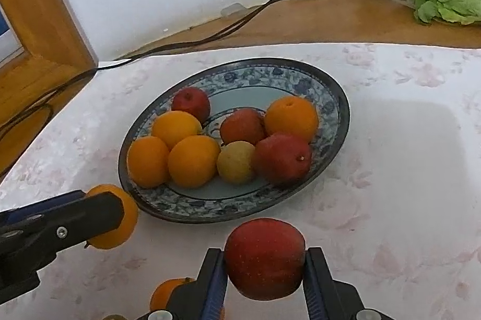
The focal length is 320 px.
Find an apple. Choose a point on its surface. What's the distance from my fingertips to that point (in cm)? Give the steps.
Where the fingertips would meet: at (269, 264), depth ≈ 12.9 cm
Apple: at (265, 259), depth ≈ 10.7 cm
Forward = object depth - fingertip depth = 10.7 - 12.9 = -2.2 cm
Right of the fingertips ≈ -0.2 cm
Down from the fingertips ≈ -0.8 cm
Straight-line distance = √(forward² + right² + down²) = √((-2.2)² + (-0.2)² + (-0.8)²) = 2.3 cm
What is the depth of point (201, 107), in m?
0.244
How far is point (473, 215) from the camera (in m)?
0.156
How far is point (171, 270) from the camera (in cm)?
17.9
